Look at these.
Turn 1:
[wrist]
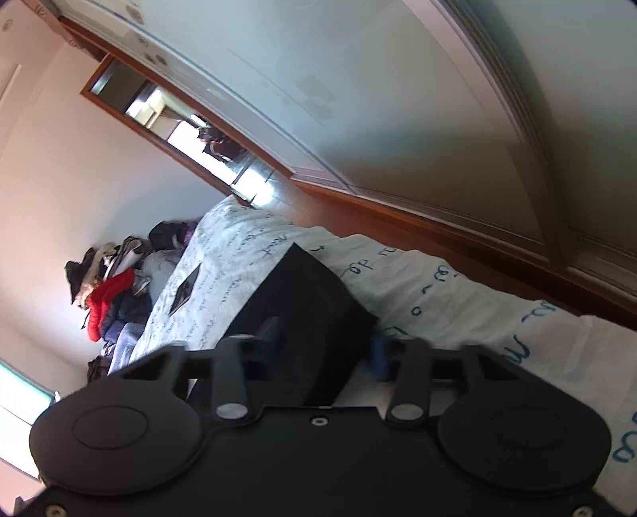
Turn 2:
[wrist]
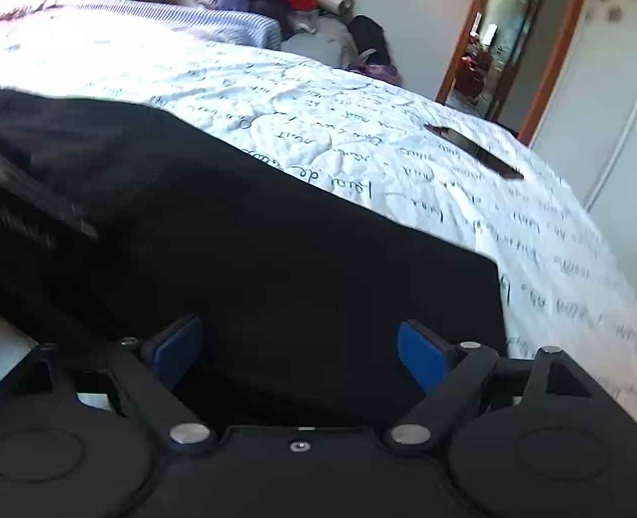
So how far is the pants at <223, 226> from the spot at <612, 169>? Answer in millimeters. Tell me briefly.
Just about 1004 mm.
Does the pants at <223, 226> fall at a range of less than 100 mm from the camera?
Nope.
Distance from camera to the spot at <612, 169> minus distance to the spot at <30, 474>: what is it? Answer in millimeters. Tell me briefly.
The spot at <612, 169> is 698 mm farther back.
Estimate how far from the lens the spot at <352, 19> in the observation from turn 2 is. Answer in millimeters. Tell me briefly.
About 2194 mm from the camera.
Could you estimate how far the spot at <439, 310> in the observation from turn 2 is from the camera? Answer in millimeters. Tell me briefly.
Close to 191 mm.
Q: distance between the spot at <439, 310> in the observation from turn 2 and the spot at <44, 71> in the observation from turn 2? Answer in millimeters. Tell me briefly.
That's roughly 556 mm.
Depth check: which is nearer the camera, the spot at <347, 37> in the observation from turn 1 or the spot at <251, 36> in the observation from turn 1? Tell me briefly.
The spot at <347, 37> in the observation from turn 1, I think.
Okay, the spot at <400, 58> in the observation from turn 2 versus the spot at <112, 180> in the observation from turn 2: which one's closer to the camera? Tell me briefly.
The closer one is the spot at <112, 180> in the observation from turn 2.
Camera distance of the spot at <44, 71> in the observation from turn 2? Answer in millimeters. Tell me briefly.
Somewhere near 365 mm.
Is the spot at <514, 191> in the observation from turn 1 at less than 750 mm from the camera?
Yep.
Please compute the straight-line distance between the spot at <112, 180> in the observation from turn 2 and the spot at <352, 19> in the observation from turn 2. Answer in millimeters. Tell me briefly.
That's roughly 2575 mm.
